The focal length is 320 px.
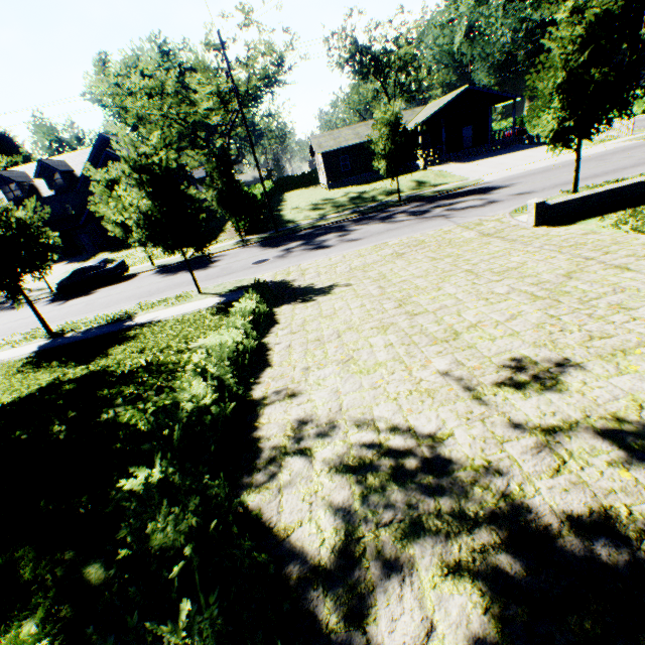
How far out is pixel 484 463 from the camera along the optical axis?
314 cm

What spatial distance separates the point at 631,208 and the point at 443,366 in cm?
1215

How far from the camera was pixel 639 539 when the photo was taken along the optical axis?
233 cm

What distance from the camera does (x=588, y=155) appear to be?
22.9 m

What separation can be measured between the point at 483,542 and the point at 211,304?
38.6ft

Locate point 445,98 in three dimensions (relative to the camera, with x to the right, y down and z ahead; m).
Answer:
(13.39, -24.31, 34.97)

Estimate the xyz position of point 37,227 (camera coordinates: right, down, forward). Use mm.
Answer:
(-11304, -3781, 12805)

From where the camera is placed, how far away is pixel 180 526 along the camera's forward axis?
2.71 meters

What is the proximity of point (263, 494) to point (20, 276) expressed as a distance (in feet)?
52.5

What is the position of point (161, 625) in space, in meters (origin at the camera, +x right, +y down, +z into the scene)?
(-0.97, 1.83, 1.95)

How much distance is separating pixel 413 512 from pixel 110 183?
89.3 feet

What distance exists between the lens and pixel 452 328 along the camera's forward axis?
5969 mm

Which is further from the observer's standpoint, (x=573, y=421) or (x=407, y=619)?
(x=573, y=421)

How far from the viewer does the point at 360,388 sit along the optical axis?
4859 mm

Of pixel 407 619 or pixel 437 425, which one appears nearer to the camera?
pixel 407 619

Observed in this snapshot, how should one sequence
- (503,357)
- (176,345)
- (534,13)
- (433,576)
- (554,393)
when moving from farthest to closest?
(534,13), (176,345), (503,357), (554,393), (433,576)

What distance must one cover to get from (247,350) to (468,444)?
4.56 metres

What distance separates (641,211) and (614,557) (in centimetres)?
1330

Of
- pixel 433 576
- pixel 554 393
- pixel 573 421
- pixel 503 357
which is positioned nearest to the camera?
pixel 433 576

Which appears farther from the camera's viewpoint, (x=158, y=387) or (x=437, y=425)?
(x=158, y=387)

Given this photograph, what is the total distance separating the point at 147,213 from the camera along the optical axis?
11703 millimetres

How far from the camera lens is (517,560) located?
7.84 feet

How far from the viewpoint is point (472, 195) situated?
20297 millimetres
